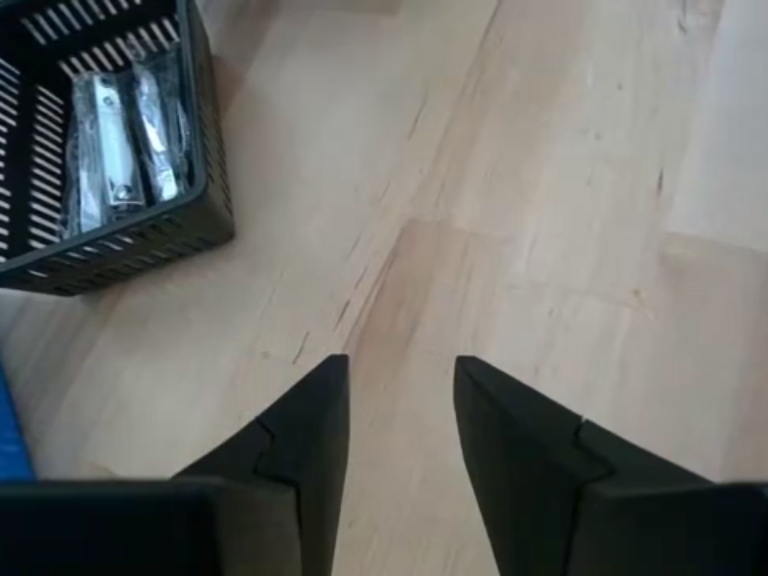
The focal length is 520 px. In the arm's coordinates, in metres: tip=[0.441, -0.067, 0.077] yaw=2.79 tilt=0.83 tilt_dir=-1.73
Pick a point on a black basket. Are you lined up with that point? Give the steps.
Black basket: pixel (42, 40)
Where the gripper would land if lowered straight down: (435, 446)
Offset right in the image ~ -0.182 m
Offset up in the image ~ 0.201 m
Image right, in the arm's axes = (cos(yaw), sin(yaw)) = (cos(2.79), sin(2.79)) = (-0.939, 0.344)
Image up, in the arm's axes = (-sin(yaw), cos(yaw)) = (-0.344, -0.939)
Move = offset right * image right + offset up * image up = -0.182 * (-0.939, 0.344) + 0.201 * (-0.344, -0.939) = (0.102, -0.251) m
New position = tip + move = (0.441, -0.067) + (0.102, -0.251) = (0.543, -0.318) m
Distance to move = sqrt(0.102**2 + (-0.251)**2) = 0.271 m
Lined up (within 0.02 m)? 0.271 >= 0.02, so no
